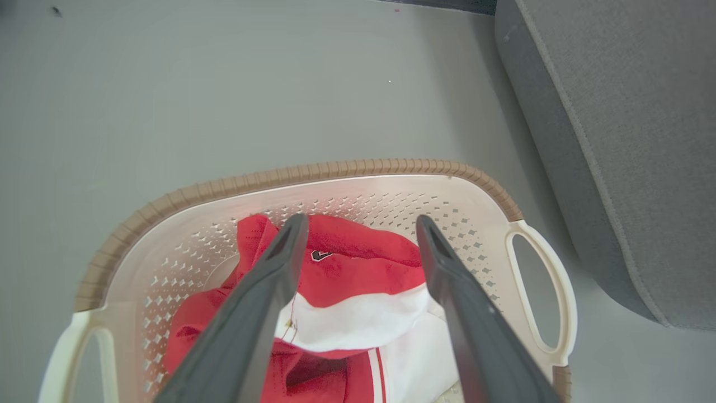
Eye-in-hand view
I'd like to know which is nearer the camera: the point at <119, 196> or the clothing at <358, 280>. the clothing at <358, 280>
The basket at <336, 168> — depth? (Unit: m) approx. 0.182 m
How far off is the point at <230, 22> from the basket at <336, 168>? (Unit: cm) approx. 31.6 cm
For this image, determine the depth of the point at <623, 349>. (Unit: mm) approx. 444 mm
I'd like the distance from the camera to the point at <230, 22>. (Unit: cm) approx. 34.5 cm
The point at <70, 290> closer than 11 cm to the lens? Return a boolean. false
